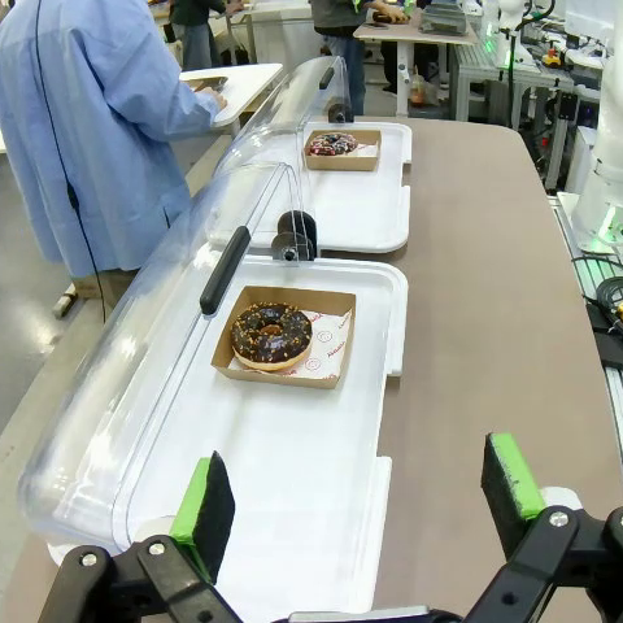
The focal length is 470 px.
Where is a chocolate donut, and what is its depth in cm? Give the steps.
Pixel: (271, 331)
Edge pixels: (231, 336), (310, 336)
Apparent size = 310 − 231 = 79 px
Physical size ≈ 9.2 cm
Distance from the camera = focal length × physical size / apparent size = 470 × 9.2 / 79 = 54.7 cm
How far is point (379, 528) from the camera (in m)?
0.390
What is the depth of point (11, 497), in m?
1.315
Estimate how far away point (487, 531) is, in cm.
40.0
